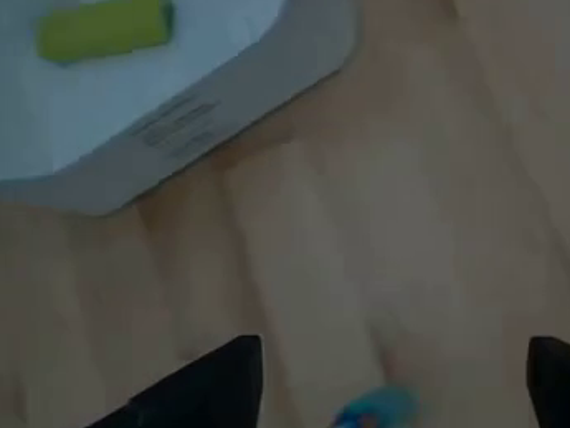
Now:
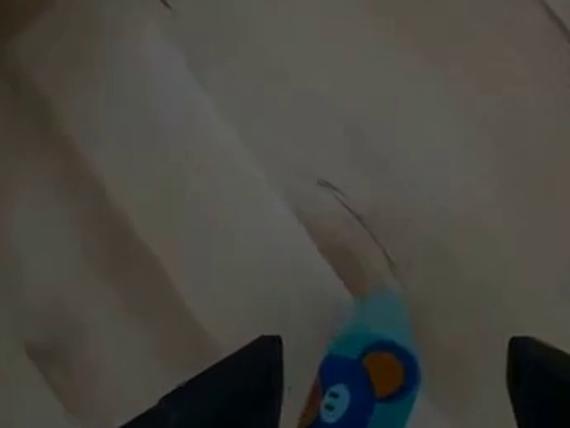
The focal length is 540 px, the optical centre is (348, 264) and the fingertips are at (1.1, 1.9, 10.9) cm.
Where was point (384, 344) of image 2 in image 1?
[377, 409]
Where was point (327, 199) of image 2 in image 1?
[390, 319]
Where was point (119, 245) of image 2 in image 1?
[252, 308]
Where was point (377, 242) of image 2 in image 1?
[412, 353]
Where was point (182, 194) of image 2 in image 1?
[300, 288]
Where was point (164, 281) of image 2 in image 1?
[272, 337]
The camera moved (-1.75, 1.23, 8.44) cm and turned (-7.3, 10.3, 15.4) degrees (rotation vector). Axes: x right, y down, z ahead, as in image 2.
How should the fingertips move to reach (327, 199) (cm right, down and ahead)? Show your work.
Same point in image 1: (390, 319)
Lens distortion: small
Without the rotation = (390, 319) rotated by (7.3, -10.3, -15.4) degrees = (298, 251)
Shift in y = 251 − 199 = 52 px
Pixels from centre = 251 − 264 = -13 px
Depth = (focal length × move down − pixels from centre × move ahead) ÷ shift = (540 × 1.23 − (-13) × 8.44) ÷ 52 = (664.2 − (-109.72)) ÷ 52 = 773.92 ÷ 52 = 14.9 cm
Right of the camera = (x − centre x) × depth ÷ focal length = (327 − 348) × 14.9 ÷ 540 = -0.6 cm
Down from the camera = (y − centre y) × depth ÷ focal length = (199 − 264) × 14.9 ÷ 540 = -1.8 cm
From the fingertips = (right, down, depth) − fingertips = (-0.6, -1.8, 14.9) − (1.1, 1.9, 10.9) = (-1.7, -3.7, 4.0) cm
Between the fingers? no
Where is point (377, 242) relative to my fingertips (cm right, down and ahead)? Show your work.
Same point in image 1: (412, 353)
Lens distortion: small
Without the rotation = (412, 353) rotated by (7.3, -10.3, -15.4) degrees = (327, 277)
Shift in x = 327 − 377 = -50 px
Pixels from centre = 327 − 348 = -21 px
Depth = (focal length × move right − pixels from centre × move ahead) ÷ shift = (540 × (-1.75) − (-21) × 8.44) ÷ (-50) = (-945 − (-177.24)) ÷ (-50) = -767.76 ÷ (-50) = 15.4 cm
Right of the camera = (x − centre x) × depth ÷ focal length = (377 − 348) × 15.4 ÷ 540 = 0.8 cm
Down from the camera = (y − centre y) × depth ÷ focal length = (242 − 264) × 15.4 ÷ 540 = -0.6 cm
From the fingertips = (right, down, depth) − fingertips = (0.8, -0.6, 15.4) − (1.1, 1.9, 10.9) = (-0.3, -2.5, 4.5) cm
Between the fingers? no
